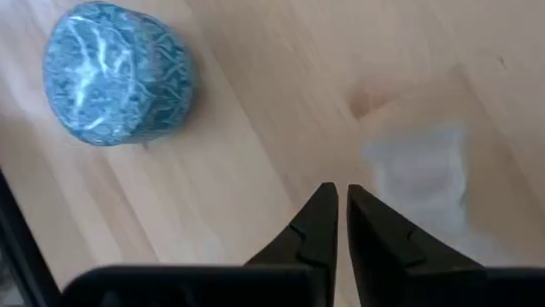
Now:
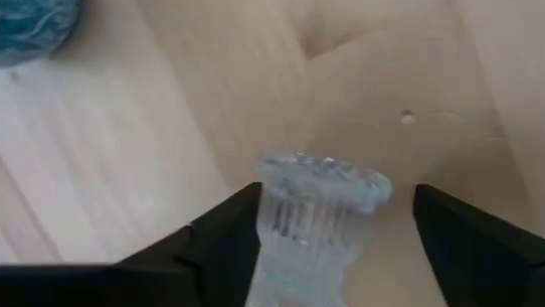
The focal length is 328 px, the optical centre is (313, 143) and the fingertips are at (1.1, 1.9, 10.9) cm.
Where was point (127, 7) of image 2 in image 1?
[225, 93]
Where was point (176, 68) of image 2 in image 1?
[259, 131]
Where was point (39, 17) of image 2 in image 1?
[175, 106]
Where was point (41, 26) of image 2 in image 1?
[176, 112]
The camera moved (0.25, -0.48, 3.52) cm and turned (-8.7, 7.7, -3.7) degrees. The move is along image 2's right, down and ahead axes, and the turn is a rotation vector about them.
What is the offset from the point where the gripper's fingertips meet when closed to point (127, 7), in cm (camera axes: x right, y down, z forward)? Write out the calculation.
Same point in image 1: (225, 93)
Lens distortion: small
Without the rotation = (225, 93) rotated by (8.7, -7.7, 3.7) degrees = (177, 29)
Shift in x = 177 - 127 = 50 px
Pixels from centre = 177 - 313 = -136 px
Depth = (focal length × move right - pixels from centre × move ahead) / shift = (328 × 0.25 - (-136) × 3.52) / 50 = (82 - (-478.72)) / 50 = 560.72 / 50 = 11.2 cm
Right of the camera = (x - centre x) × depth / focal length = (127 - 313) × 11.2 / 328 = -6.4 cm
Down from the camera = (y - centre y) × depth / focal length = (7 - 143) × 11.2 / 328 = -4.6 cm
Offset = (right, down, depth) - fingertips = (-6.4, -4.6, 11.2) - (1.1, 1.9, 10.9) = (-7.5, -6.5, 0.3) cm
Between the fingers? no
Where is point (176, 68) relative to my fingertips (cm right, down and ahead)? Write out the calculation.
Same point in image 1: (259, 131)
Lens distortion: small
Without the rotation = (259, 131) rotated by (8.7, -7.7, 3.7) degrees = (214, 74)
Shift in x = 214 - 176 = 38 px
Pixels from centre = 214 - 313 = -99 px
Depth = (focal length × move right - pixels from centre × move ahead) / shift = (328 × 0.25 - (-99) × 3.52) / 38 = (82 - (-348.48)) / 38 = 430.48 / 38 = 11.3 cm
Right of the camera = (x - centre x) × depth / focal length = (176 - 313) × 11.3 / 328 = -4.7 cm
Down from the camera = (y - centre y) × depth / focal length = (68 - 143) × 11.3 / 328 = -2.6 cm
Offset = (right, down, depth) - fingertips = (-4.7, -2.6, 11.3) - (1.1, 1.9, 10.9) = (-5.8, -4.5, 0.4) cm
Between the fingers? no
